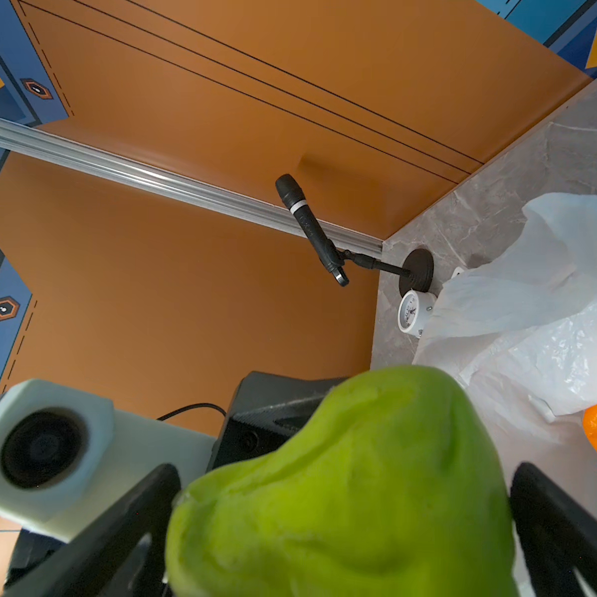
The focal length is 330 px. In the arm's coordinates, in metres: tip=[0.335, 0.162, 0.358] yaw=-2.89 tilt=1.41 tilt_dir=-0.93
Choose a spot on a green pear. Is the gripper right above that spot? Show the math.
Green pear: at (369, 508)
Going straight down, the gripper lands: right of the picture
Offset right in the picture ≈ 0.023 m (measured in the arm's xy plane; from this camera angle, the point appears left of the landing spot)
Offset up in the picture ≈ -0.010 m
Picture right, in the arm's axes = (cos(yaw), sin(yaw)) = (cos(-2.89), sin(-2.89)) = (-0.969, -0.249)
Picture up, in the arm's axes = (-sin(yaw), cos(yaw)) = (0.249, -0.969)
Move = offset right × picture right + offset up × picture up = 0.023 × (-0.969, -0.249) + (-0.010) × (0.249, -0.969) = (-0.025, 0.004) m
Goal = tip + move = (0.335, 0.162) + (-0.025, 0.004) = (0.310, 0.166) m
Distance to move = √((-0.025)² + 0.004²) = 0.025 m
Lined up (within 0.02 m)? 0.025 ≥ 0.02, so no
